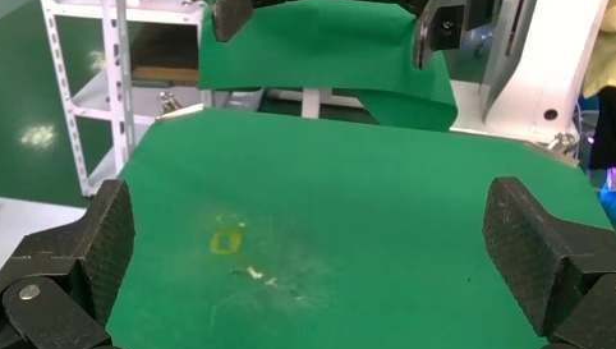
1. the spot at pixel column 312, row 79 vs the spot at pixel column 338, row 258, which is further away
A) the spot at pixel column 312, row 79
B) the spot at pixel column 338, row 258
A)
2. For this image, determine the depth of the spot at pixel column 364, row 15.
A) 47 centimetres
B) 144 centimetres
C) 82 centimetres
B)
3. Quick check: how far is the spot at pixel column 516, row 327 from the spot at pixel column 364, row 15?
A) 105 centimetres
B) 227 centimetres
A)
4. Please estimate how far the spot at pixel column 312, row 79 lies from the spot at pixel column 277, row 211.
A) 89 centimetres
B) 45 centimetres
A)
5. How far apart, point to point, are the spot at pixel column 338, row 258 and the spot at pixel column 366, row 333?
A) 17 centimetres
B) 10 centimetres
B)
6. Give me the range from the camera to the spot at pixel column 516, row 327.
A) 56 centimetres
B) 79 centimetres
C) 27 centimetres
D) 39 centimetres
A)
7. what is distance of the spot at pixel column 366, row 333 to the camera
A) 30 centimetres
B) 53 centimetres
B)
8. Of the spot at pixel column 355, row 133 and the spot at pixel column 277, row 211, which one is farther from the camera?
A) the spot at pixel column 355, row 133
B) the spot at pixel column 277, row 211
A)
